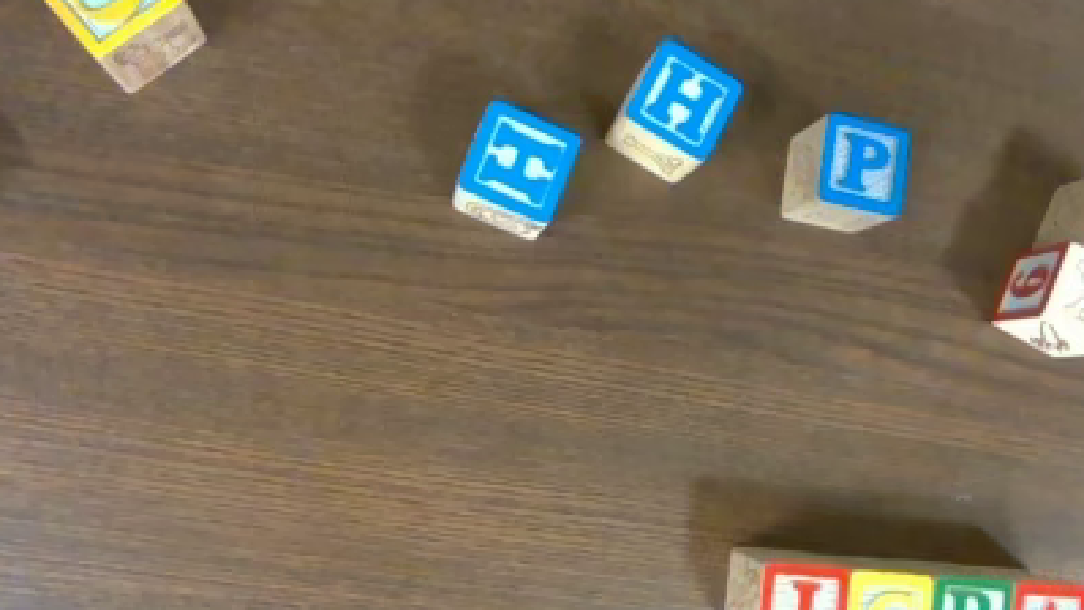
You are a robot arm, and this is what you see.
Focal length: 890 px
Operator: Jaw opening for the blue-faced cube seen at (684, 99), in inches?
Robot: 1.3 in
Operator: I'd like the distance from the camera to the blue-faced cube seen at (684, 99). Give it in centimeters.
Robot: 28.0 cm
